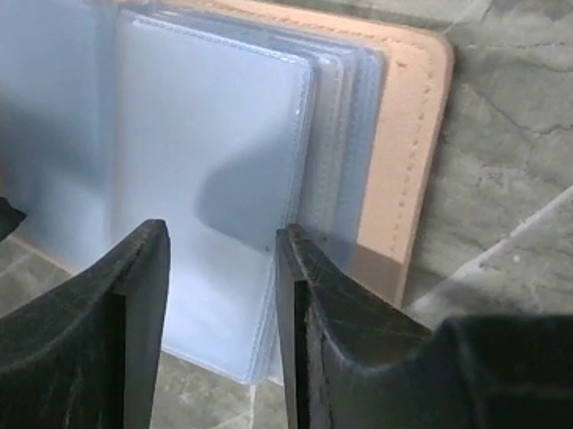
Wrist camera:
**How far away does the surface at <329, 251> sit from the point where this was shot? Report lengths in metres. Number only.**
0.155

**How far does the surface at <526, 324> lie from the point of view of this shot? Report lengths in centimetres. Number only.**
3.6

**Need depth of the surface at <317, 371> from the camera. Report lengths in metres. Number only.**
0.090

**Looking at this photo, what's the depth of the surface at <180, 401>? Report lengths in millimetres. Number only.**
219

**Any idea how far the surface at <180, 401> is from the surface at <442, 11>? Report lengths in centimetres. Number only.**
15.7

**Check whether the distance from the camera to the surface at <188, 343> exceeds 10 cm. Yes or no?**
yes

